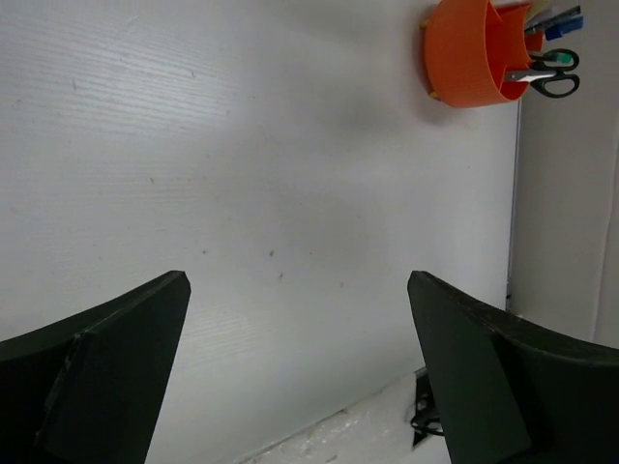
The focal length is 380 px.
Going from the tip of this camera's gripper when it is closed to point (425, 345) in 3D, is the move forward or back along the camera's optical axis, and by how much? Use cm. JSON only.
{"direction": "back", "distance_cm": 2.1}

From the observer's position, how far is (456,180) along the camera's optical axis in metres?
0.594

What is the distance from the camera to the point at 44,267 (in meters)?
0.254

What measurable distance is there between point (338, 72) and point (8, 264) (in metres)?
0.344

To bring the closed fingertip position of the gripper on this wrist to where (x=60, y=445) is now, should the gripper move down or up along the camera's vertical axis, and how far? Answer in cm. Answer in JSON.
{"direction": "down", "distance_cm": 2.5}

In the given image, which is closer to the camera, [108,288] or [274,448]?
[108,288]

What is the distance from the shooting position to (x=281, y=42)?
1.179 ft

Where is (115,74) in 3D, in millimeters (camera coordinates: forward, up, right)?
(271, 118, -142)

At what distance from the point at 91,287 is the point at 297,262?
0.192 metres

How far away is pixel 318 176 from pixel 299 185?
2.8 centimetres

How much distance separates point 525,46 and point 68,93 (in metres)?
0.470

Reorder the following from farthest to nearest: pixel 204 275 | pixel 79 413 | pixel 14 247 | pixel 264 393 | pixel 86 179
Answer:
pixel 264 393
pixel 204 275
pixel 86 179
pixel 14 247
pixel 79 413

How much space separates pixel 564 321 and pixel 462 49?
59.2cm

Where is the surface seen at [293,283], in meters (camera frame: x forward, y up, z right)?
(0.398, -0.048, -0.020)

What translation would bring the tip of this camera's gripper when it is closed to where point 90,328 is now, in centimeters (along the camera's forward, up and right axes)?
(-6.1, -0.5, -4.6)

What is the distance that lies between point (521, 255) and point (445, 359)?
0.800 m

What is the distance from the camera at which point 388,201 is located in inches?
19.18

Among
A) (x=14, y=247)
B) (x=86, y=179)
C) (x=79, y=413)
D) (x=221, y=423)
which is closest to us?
(x=79, y=413)

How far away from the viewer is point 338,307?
44.6 cm

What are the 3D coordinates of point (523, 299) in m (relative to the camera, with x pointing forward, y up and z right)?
(0.803, -0.132, 0.452)

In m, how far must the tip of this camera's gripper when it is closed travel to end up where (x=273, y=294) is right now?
0.239

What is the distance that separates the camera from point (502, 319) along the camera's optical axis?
9.2 centimetres

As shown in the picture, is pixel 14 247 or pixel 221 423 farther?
pixel 221 423

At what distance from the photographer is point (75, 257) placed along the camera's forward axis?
0.266 meters

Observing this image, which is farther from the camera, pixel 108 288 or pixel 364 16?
pixel 364 16

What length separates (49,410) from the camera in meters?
0.071

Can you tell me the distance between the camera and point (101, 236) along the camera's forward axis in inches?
10.83
